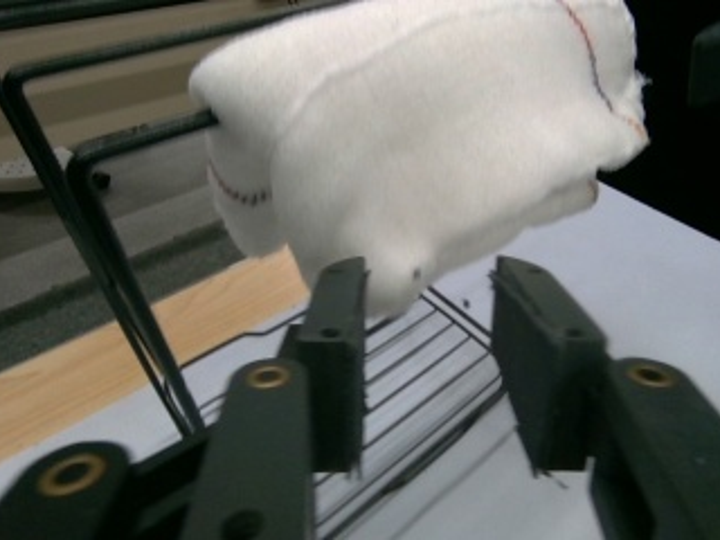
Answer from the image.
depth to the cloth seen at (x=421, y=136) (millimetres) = 128
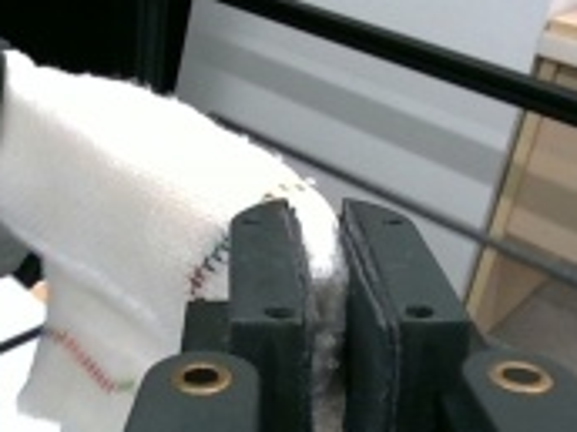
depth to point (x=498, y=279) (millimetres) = 1588
